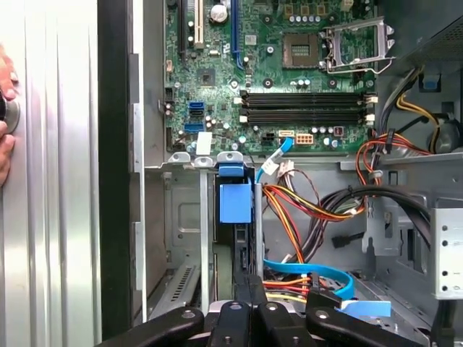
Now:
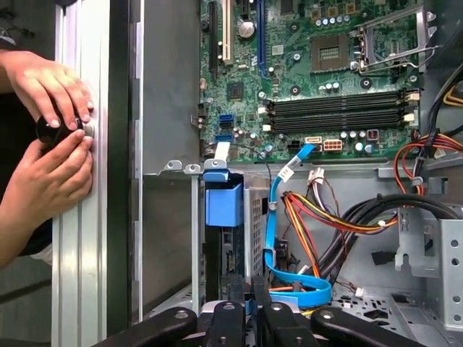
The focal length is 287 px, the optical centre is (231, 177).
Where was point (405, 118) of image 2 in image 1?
[367, 118]
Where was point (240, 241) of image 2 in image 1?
[253, 236]
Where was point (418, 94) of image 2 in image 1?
[377, 97]
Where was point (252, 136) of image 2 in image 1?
[225, 126]
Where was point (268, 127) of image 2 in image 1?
[245, 118]
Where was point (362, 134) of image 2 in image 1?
[330, 130]
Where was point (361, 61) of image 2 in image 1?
[329, 62]
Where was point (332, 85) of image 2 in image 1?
[304, 82]
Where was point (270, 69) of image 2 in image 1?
[245, 58]
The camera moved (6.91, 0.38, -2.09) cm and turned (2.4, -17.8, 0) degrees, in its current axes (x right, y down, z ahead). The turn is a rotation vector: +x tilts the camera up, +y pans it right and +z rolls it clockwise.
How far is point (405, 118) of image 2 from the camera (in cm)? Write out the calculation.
In image 1: (367, 118)
Lens distortion: small
With the camera's turn undone = (367, 118) rotated by (-2.4, 17.8, 0) degrees = (498, 118)
Shift in x = 498 − 405 = 93 px
Pixels from centre = 498 − 231 = 267 px
Depth = (focal length × move right − pixels from centre × move ahead) ÷ shift = (287 × 6.91 − 267 × (-2.09)) ÷ 93 = (1983.17 − (-558.03)) ÷ 93 = 2541.2 ÷ 93 = 27.3 cm
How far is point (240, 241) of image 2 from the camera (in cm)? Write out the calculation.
In image 1: (253, 236)
Lens distortion: small
With the camera's turn undone = (253, 236) rotated by (-2.4, 17.8, 0) degrees = (349, 254)
Shift in x = 349 − 240 = 109 px
Pixels from centre = 349 − 231 = 118 px
Depth = (focal length × move right − pixels from centre × move ahead) ÷ shift = (287 × 6.91 − 118 × (-2.09)) ÷ 109 = (1983.17 − (-246.62)) ÷ 109 = 2229.79 ÷ 109 = 20.5 cm
